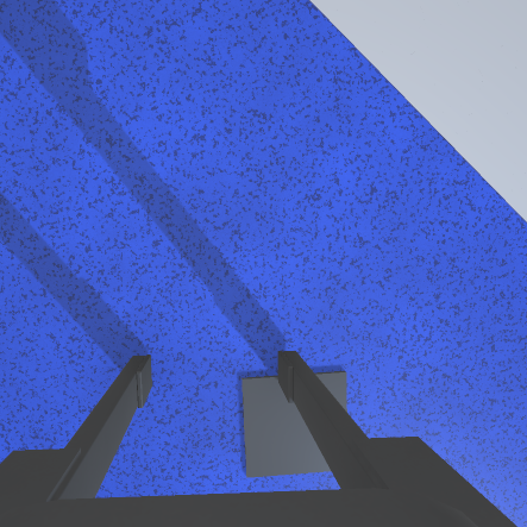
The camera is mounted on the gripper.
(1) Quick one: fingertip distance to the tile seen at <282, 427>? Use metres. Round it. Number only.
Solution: 0.05
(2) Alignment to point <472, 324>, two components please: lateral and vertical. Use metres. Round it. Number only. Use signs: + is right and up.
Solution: (+0.13, +0.02)
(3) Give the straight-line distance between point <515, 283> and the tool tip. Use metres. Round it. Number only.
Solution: 0.16
